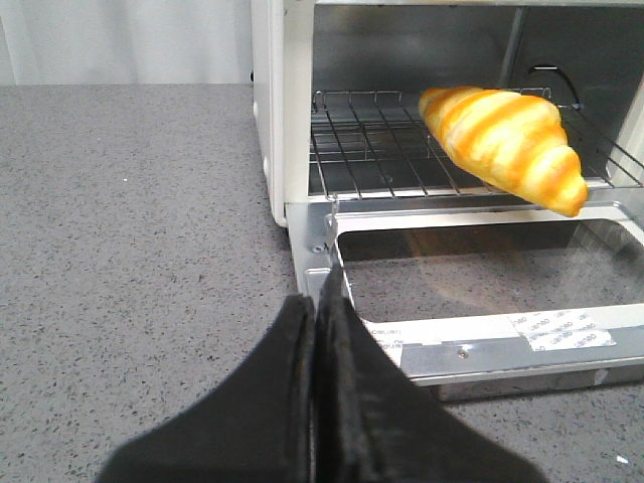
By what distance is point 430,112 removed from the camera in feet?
1.273

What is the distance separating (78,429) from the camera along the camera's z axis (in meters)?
0.259

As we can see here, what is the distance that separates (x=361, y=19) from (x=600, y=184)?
0.289 metres

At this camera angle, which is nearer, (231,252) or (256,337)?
(256,337)

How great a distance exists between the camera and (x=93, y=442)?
25.4 cm

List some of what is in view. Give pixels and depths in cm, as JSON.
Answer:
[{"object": "open door", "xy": [474, 332], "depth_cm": 27.9}]

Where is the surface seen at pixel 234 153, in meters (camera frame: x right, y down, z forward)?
(-0.095, -0.071, 0.531)

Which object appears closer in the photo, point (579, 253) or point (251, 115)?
point (579, 253)

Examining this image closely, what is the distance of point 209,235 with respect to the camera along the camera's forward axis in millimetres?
405

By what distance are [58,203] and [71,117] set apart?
7.77 inches

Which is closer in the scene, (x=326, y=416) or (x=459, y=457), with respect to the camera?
(x=459, y=457)

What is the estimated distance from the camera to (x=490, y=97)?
352mm

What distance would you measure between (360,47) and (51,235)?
0.360 meters

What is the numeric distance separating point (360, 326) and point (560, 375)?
0.220m

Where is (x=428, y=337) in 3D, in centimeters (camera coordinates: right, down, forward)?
(5.8, 6.6, 27.5)

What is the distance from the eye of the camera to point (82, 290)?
0.346 metres

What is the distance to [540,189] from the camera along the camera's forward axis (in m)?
0.317

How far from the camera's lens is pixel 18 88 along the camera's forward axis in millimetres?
656
